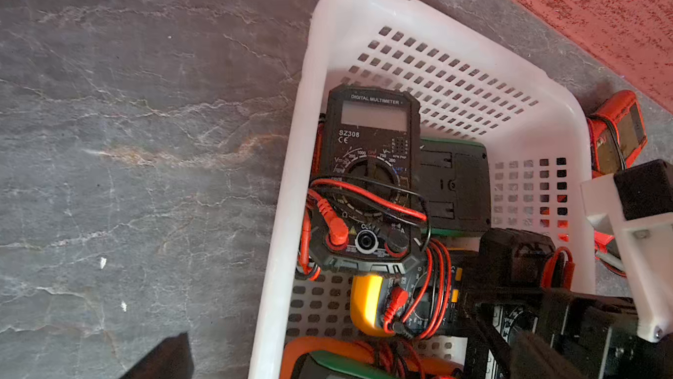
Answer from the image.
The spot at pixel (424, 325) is 4.7 cm above the work surface.
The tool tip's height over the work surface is 17.2 cm.
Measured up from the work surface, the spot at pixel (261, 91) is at 0.0 cm.
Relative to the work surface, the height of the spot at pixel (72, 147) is 0.0 cm.
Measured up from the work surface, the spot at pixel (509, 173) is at 4.5 cm.
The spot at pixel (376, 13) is 9.9 cm above the work surface.
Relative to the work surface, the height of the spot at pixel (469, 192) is 3.6 cm.
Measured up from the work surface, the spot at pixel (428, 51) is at 8.9 cm.
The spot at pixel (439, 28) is 10.5 cm above the work surface.
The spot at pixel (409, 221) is 10.4 cm above the work surface.
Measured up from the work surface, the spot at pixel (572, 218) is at 9.6 cm.
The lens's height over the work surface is 26.2 cm.
